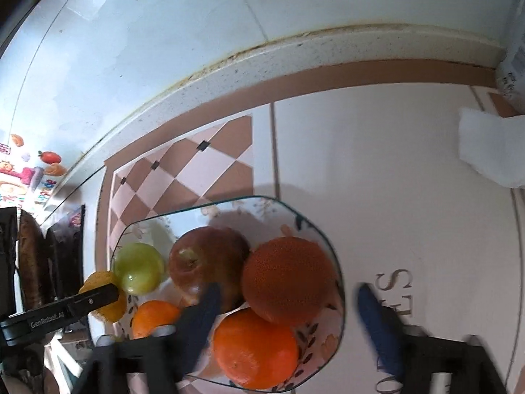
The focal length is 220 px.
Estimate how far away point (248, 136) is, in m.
0.210
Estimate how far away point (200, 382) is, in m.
0.194
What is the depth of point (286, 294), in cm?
9.8
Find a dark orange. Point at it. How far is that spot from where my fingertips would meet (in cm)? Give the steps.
Where the fingertips would meet: pixel (290, 288), depth ≈ 12.9 cm
Dark orange: pixel (288, 279), depth ≈ 9.9 cm
Forward = object depth − fingertip depth = 9.9 − 12.9 = -3.0 cm
Right of the fingertips ≈ -0.1 cm
Down from the fingertips ≈ -1.3 cm
Straight-line distance = √(forward² + right² + down²) = √((-3.0)² + (-0.1)² + (-1.3)²) = 3.3 cm
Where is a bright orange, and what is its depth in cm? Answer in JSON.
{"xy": [254, 349], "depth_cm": 12.3}
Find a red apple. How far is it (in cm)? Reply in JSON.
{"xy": [206, 264], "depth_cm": 13.4}
